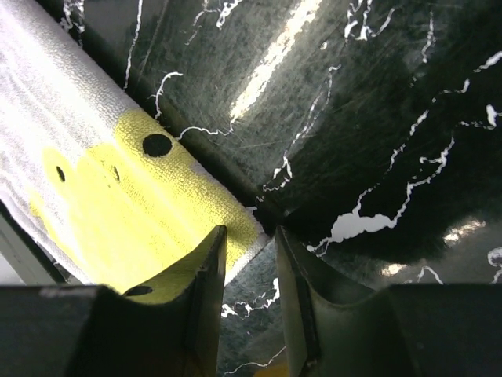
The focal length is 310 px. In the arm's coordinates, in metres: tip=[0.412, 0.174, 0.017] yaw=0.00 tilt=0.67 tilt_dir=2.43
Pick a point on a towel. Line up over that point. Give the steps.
Towel: pixel (98, 184)
Spot straight below the gripper: (250, 231)
Error right in the image ≈ -0.126 m
Error up in the image ≈ -0.004 m
Image right, in the arm's axes = (cos(yaw), sin(yaw)) = (cos(0.00), sin(0.00)) = (1.000, 0.000)
Image up, in the arm's axes = (-sin(yaw), cos(yaw)) = (0.000, 1.000)
Move = error right × image right + error up × image up = -0.126 × (1.000, 0.000) + (-0.004) × (0.000, 1.000) = (-0.126, -0.004) m
New position = tip + move = (0.412, 0.174) + (-0.126, -0.004) = (0.286, 0.170) m
Distance to move = √((-0.126)² + (-0.004)²) = 0.126 m
Already lined up (within 0.02 m)? 0.126 ≥ 0.02, so no
